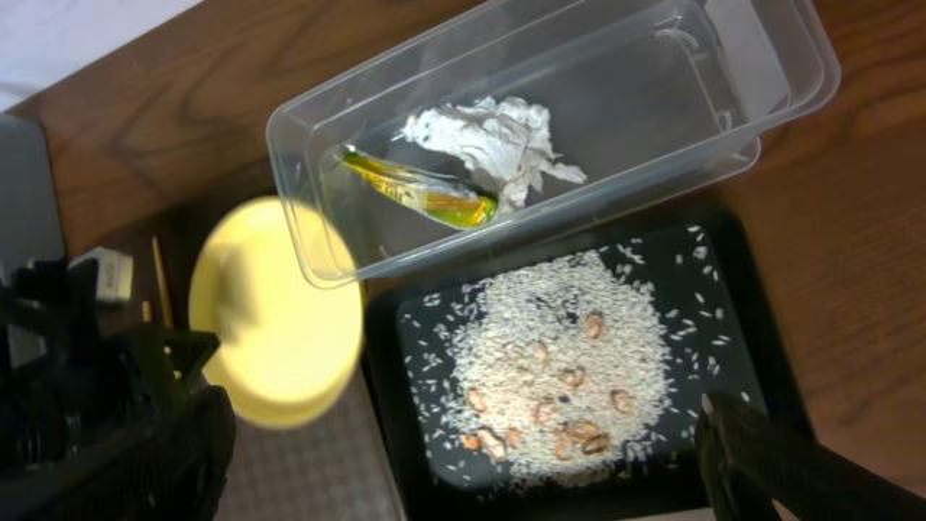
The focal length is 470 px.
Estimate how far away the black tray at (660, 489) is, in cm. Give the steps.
True size ~ 29.5 cm
Opposite edges: (387, 446), (774, 329)
Size in pixels = sqrt((774 - 387)**2 + (446 - 329)**2) = 404 px
Depth = focal length * true size / size in pixels = 470 * 29.5 / 404 = 34.3 cm
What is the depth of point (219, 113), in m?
0.452
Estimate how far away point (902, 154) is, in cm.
30.9
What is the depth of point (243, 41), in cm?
45.1
